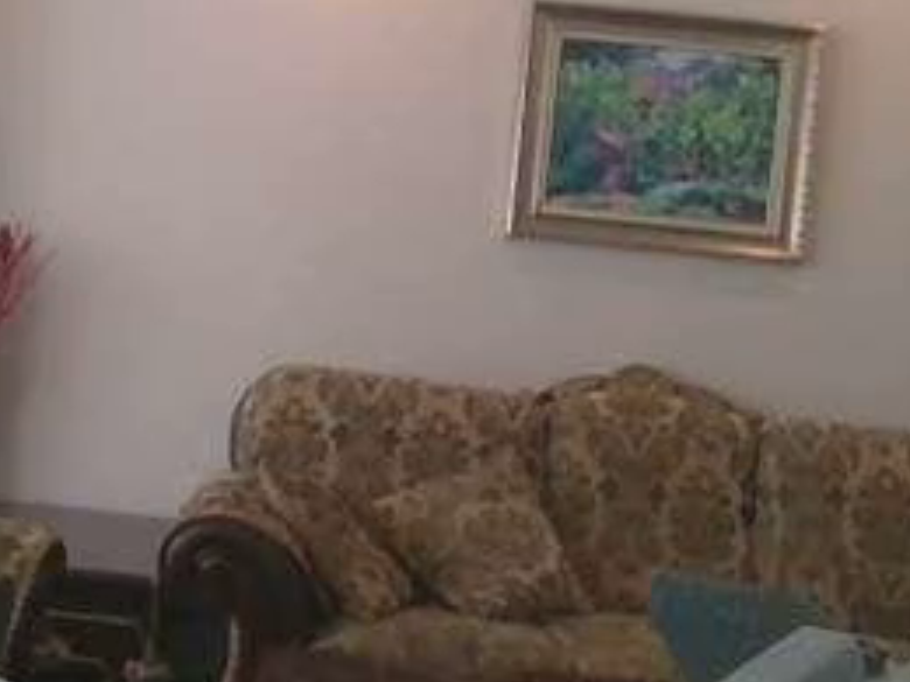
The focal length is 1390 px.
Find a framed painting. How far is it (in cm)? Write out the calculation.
Position in the image: (670, 127)
Endpoints: (519, 118), (815, 146)
Size in pixels = sqrt((815 - 519)**2 + (146 - 118)**2) = 297 px
Real size ~ 79.8 cm
Distance = focal length * real size / size in pixels = 1390 * 79.8 / 297 = 373.5 cm
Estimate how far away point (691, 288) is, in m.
3.74
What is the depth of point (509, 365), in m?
3.75
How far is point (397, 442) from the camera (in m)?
3.44
